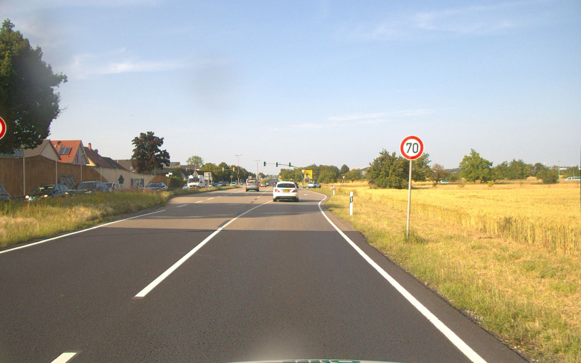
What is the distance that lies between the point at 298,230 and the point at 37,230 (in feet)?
23.7

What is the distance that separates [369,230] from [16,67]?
3412 cm

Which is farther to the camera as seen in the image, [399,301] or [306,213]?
[306,213]

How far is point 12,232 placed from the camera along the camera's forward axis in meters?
11.8

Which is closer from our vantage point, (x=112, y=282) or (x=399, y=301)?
(x=399, y=301)

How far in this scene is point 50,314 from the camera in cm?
548

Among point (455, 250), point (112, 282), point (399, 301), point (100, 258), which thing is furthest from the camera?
point (455, 250)

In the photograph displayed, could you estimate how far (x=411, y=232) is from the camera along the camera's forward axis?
14.4 m

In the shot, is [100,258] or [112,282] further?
[100,258]

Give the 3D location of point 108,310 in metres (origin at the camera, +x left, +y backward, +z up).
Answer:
(2.19, -5.74, -1.48)

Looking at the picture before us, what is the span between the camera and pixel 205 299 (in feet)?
20.8

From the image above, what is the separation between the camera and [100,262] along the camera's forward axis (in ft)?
29.1

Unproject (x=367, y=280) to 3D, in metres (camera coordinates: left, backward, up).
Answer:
(-1.13, -7.63, -1.51)

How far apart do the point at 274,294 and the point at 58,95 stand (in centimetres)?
4321

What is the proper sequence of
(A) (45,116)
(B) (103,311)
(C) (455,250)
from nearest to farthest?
(B) (103,311), (C) (455,250), (A) (45,116)

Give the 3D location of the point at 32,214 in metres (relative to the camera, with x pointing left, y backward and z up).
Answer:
(7.90, -14.69, -1.03)

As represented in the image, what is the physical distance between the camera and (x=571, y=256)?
1027 centimetres

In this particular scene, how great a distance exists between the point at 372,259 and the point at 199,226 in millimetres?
7958

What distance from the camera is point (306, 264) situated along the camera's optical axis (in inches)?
358

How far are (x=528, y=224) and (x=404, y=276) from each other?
7021 millimetres

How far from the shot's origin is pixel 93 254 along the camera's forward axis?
990 cm

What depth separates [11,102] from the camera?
37878 mm

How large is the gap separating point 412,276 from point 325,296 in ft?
6.82
